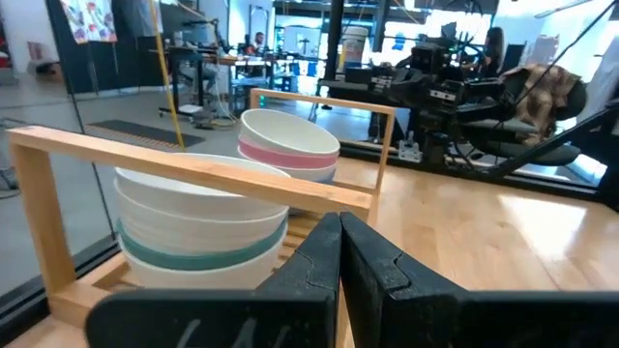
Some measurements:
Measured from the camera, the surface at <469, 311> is 1.4 inches away.
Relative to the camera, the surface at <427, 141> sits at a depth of 29.5 inches.
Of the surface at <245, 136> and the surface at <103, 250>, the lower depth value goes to the surface at <103, 250>.
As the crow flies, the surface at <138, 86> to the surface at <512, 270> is 233.7 inches.
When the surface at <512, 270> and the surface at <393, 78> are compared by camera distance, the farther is the surface at <393, 78>.
